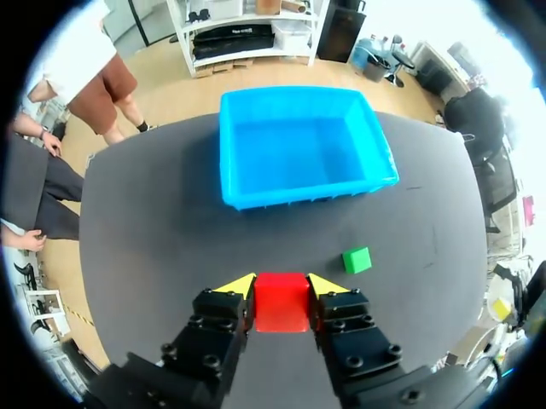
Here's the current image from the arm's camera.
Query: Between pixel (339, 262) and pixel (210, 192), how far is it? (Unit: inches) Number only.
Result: 8.7
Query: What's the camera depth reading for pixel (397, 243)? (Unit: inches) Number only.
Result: 10.2
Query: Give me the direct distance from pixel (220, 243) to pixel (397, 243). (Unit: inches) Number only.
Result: 11.3
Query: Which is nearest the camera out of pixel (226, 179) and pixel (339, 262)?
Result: pixel (226, 179)
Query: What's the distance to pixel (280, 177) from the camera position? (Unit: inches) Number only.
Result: 10.3
